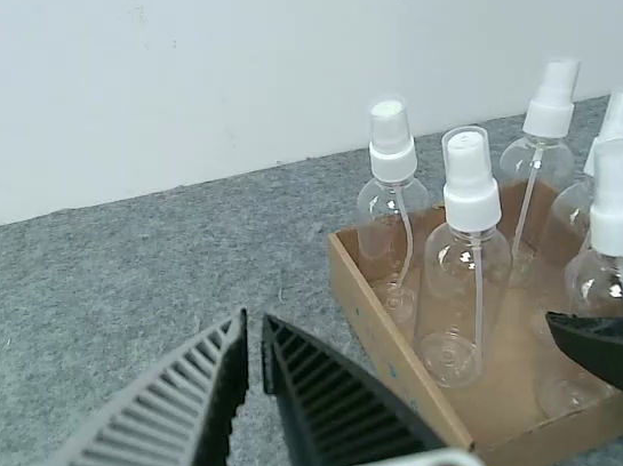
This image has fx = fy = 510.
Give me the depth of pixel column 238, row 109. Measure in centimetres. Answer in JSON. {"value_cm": 45.9}
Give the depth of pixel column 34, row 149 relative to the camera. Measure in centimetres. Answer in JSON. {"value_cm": 44.9}
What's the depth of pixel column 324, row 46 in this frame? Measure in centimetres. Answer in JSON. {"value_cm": 43.6}
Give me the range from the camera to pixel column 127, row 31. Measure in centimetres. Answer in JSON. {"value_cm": 39.9}
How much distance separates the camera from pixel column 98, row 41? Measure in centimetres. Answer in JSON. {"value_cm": 40.0}
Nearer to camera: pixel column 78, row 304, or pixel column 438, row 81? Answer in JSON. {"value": "pixel column 78, row 304"}
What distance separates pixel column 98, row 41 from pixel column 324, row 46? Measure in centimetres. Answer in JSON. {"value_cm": 17.9}
